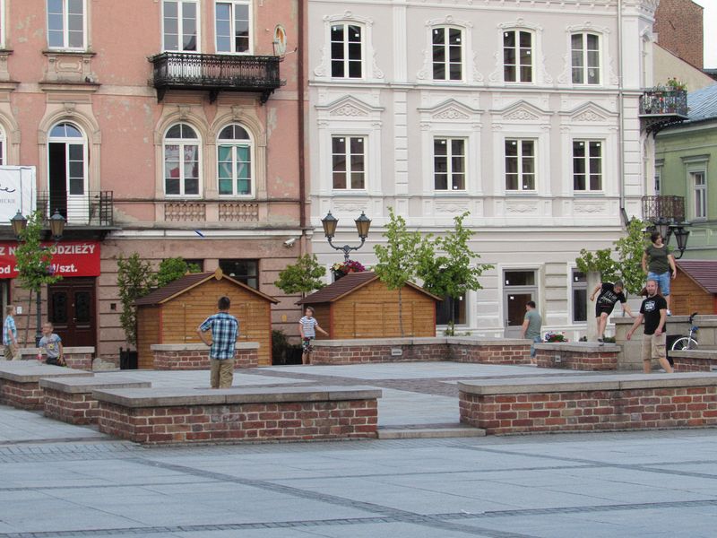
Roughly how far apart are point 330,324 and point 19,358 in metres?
8.89

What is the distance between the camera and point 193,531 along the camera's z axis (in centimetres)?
937

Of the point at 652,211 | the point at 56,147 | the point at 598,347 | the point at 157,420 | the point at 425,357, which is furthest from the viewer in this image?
the point at 652,211

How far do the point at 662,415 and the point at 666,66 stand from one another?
141 ft

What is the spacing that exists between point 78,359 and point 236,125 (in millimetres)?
12573

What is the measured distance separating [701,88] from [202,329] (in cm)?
4493

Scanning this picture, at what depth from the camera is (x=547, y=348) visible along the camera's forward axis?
29312 mm

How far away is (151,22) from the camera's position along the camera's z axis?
132 ft

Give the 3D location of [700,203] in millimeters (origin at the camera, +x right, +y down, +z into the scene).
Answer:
(13133, -2496, 53125)

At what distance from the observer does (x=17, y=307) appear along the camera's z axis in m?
38.4

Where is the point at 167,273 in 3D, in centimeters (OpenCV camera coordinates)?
(-526, 11, 3800)

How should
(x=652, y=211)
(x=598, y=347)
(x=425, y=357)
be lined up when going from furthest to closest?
1. (x=652, y=211)
2. (x=425, y=357)
3. (x=598, y=347)

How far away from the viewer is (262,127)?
41.4m

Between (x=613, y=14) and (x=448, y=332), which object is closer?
(x=448, y=332)

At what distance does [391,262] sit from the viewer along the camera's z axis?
1380 inches

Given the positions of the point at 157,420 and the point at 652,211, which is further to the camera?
the point at 652,211

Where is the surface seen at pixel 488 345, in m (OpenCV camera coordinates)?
(2.94, 1.74, 31.39)

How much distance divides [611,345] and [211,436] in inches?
544

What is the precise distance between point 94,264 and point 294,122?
745 centimetres

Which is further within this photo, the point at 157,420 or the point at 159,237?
the point at 159,237

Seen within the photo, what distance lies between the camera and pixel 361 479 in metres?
12.3

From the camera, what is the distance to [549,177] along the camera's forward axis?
146 ft

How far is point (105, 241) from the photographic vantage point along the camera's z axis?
39469 millimetres
